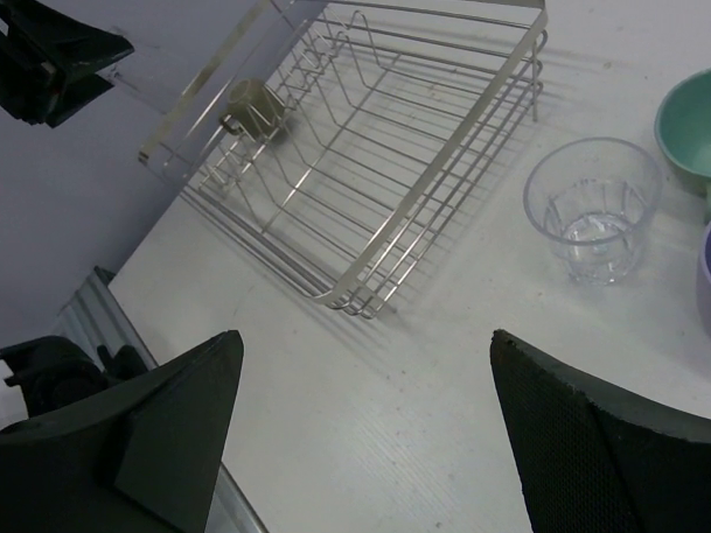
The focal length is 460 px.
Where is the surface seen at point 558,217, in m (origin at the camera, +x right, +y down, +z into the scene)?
(0.163, -0.039, 0.363)

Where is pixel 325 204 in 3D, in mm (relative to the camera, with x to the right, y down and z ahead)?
(-35, -71, 532)

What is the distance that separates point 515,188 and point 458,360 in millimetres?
168

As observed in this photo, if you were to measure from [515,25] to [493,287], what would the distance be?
30.8 cm

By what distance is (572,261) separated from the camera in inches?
13.43

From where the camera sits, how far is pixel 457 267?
418 millimetres

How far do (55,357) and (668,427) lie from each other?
0.500 meters

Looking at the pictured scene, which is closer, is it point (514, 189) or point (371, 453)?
point (371, 453)

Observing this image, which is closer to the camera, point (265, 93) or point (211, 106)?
point (265, 93)

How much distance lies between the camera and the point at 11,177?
605mm

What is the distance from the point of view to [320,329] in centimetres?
46.6

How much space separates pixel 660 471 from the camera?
6.0 cm

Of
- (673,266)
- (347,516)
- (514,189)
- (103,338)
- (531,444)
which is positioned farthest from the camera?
(103,338)

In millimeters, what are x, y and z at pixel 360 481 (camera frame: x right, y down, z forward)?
(4, 181, 380)

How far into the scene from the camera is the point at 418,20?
59.4 centimetres

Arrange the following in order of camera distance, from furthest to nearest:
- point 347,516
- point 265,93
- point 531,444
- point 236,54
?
point 236,54, point 265,93, point 347,516, point 531,444

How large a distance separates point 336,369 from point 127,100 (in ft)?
1.616

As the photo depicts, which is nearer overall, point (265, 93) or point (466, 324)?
point (466, 324)

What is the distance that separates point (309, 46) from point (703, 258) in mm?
615

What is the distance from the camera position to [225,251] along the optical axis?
0.593m

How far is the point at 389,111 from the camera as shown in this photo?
0.549m

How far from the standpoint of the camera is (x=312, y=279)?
0.493m

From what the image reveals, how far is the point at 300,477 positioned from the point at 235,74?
1.938 ft
